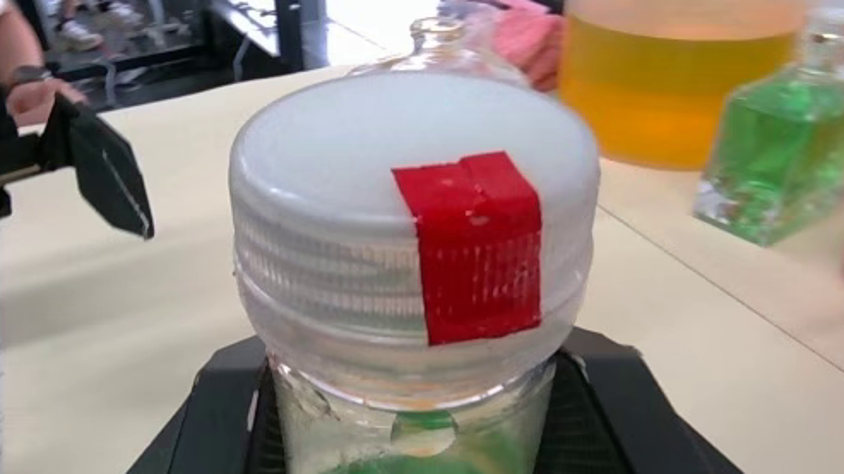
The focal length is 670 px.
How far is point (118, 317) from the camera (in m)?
0.389
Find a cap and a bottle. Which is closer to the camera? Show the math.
Cap: at (413, 207), depth ≈ 5.8 cm
Bottle: at (793, 127), depth ≈ 37.8 cm
Depths: 5.8 < 37.8
Closer to the camera: cap
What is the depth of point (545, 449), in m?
0.083
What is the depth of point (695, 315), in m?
0.366
